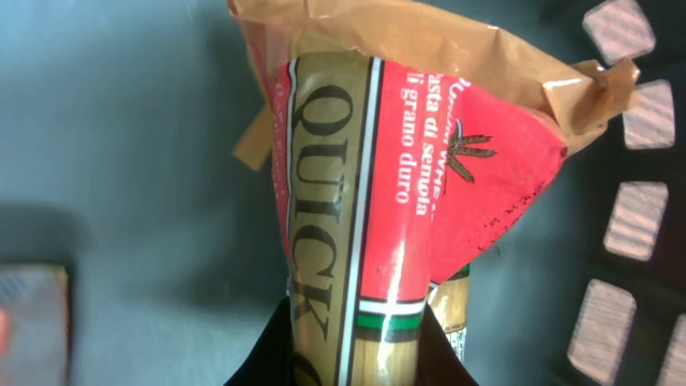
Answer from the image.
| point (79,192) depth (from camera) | 99 mm |
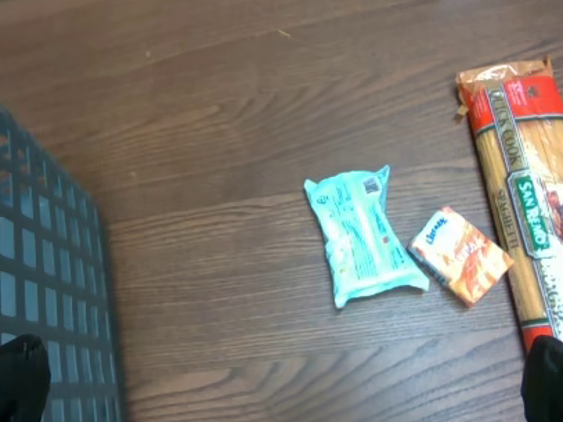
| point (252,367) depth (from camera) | 408 mm |
